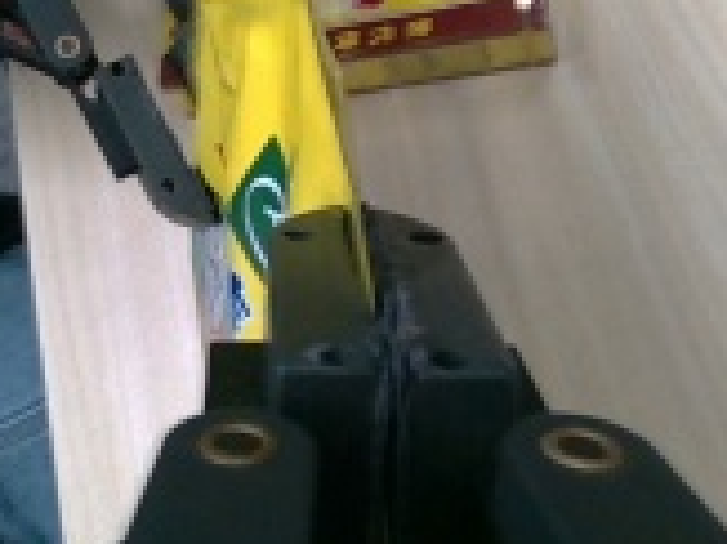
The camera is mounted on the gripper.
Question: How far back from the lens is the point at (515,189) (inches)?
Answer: 11.2 in

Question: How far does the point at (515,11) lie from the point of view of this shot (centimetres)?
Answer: 27.2 cm

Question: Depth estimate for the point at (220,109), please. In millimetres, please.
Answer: 155 mm

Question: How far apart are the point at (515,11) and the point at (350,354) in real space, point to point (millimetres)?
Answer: 209 mm

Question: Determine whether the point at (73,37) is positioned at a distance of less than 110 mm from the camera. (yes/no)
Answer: no

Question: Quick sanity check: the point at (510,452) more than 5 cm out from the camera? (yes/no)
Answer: yes

